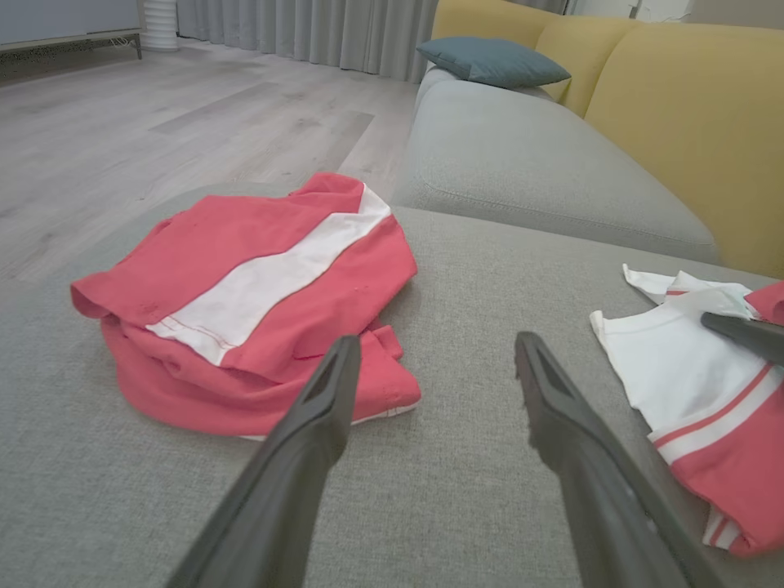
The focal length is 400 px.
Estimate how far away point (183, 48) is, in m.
2.750
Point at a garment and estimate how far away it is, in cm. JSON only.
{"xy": [259, 276], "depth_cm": 23.9}
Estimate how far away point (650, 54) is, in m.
1.110
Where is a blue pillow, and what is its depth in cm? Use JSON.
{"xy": [495, 62], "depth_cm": 148.6}
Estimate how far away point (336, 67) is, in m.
3.264
